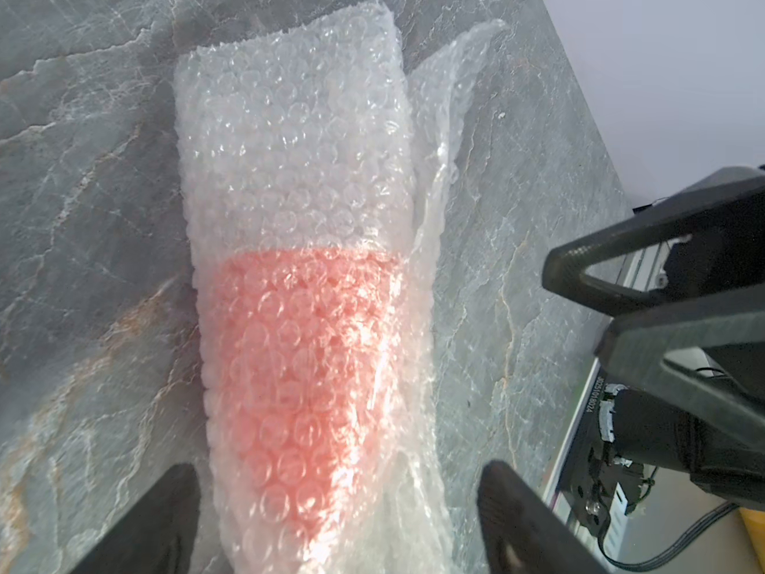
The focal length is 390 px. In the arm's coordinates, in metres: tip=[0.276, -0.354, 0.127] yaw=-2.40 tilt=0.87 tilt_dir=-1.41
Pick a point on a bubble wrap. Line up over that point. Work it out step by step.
Bubble wrap: pixel (321, 141)
Going straight down, the gripper lands at: (276, 460)
Error right in the image ≈ 0.012 m
Error up in the image ≈ 0.102 m
Image right, in the arm's axes = (cos(yaw), sin(yaw)) = (cos(-2.40), sin(-2.40)) = (-0.737, -0.675)
Image up, in the arm's axes = (-sin(yaw), cos(yaw)) = (0.675, -0.737)
Move = error right × image right + error up × image up = 0.012 × (-0.737, -0.675) + 0.102 × (0.675, -0.737) = (0.060, -0.083) m
Target = tip + move = (0.276, -0.354) + (0.060, -0.083) = (0.336, -0.437) m
Distance to move = √(0.060² + (-0.083)²) = 0.102 m
Lined up already (within 0.02 m)? 0.102 ≥ 0.02, so no
